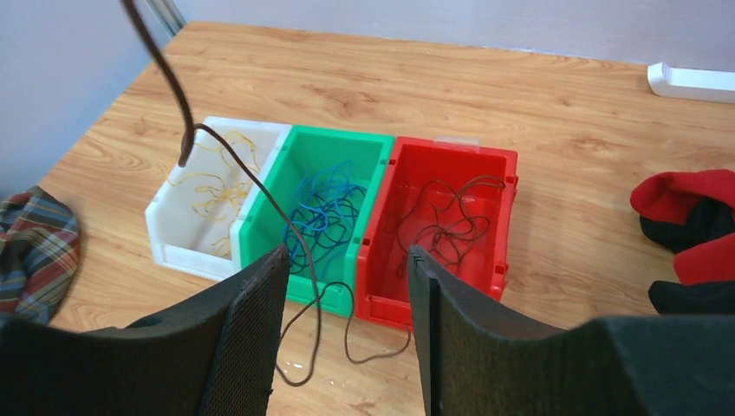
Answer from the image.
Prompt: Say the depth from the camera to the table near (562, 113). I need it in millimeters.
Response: 461 mm

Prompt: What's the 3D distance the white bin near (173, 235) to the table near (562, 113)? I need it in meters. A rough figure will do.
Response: 0.49 m

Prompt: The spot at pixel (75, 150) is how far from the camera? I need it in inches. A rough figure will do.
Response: 24 in

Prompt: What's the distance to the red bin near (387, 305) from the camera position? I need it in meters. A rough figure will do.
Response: 0.33 m

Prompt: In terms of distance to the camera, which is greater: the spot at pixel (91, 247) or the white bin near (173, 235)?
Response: the spot at pixel (91, 247)

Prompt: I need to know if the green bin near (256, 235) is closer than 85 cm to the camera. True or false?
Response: true

